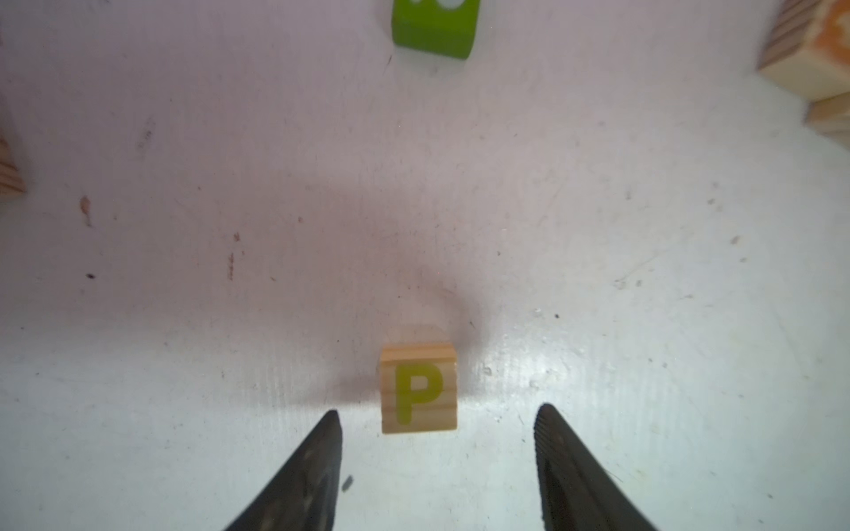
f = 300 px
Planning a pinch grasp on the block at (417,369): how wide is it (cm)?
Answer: 2.9 cm
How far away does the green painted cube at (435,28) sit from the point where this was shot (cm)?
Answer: 10.1 cm
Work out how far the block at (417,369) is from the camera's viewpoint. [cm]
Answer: 11.3 cm
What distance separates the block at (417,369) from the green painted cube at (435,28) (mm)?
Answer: 114 mm
